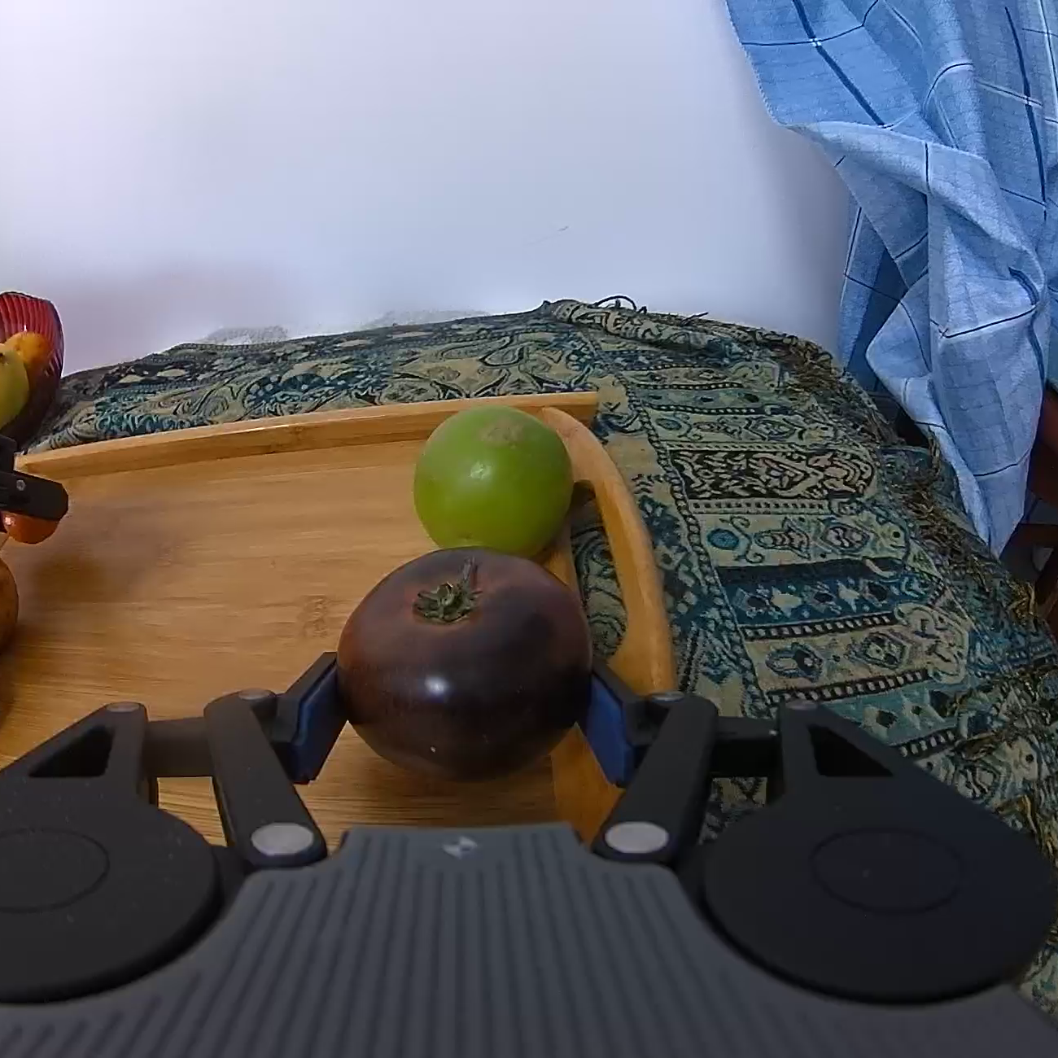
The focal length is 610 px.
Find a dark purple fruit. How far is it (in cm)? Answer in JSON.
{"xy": [467, 652], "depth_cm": 11.4}
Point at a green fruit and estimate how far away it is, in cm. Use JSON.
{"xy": [494, 475], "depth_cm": 20.2}
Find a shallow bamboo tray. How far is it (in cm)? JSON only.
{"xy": [205, 563], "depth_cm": 25.0}
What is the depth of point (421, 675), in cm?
11.3
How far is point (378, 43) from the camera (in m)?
0.417
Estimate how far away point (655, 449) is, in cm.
30.4
